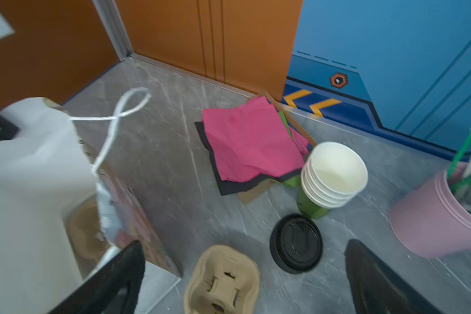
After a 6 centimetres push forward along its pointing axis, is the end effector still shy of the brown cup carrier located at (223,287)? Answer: Yep.
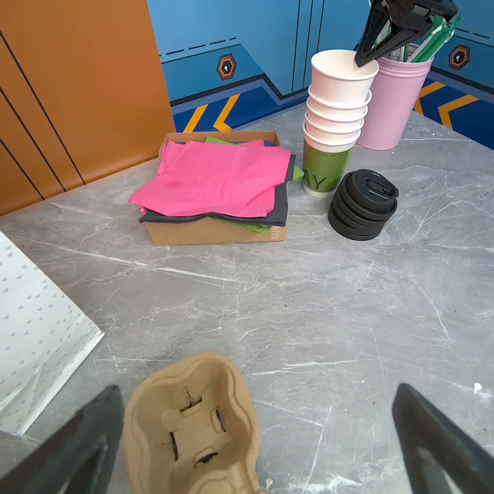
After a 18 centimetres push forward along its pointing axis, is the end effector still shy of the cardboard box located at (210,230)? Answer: Yep.
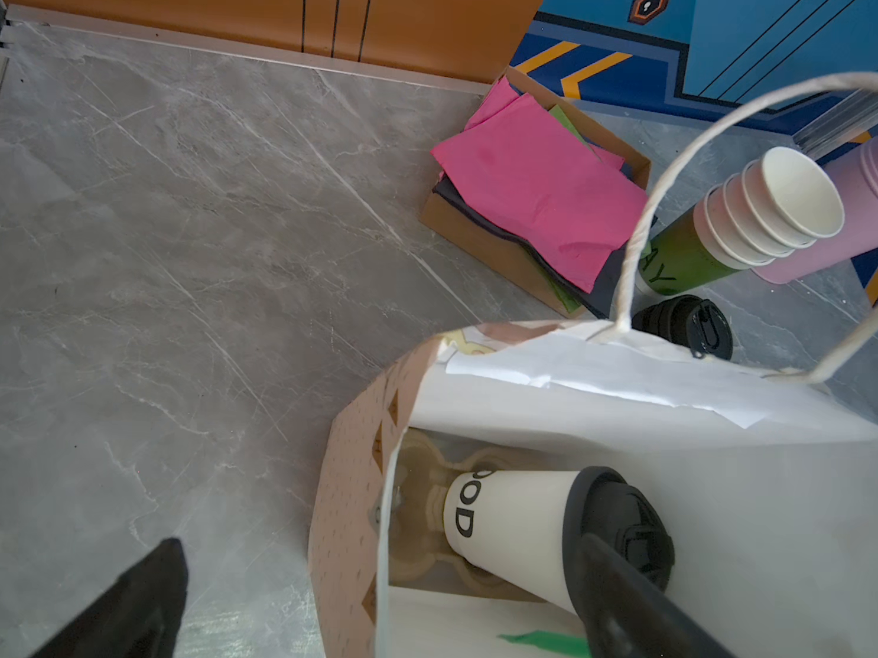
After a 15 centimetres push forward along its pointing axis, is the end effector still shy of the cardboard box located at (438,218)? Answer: Yep.
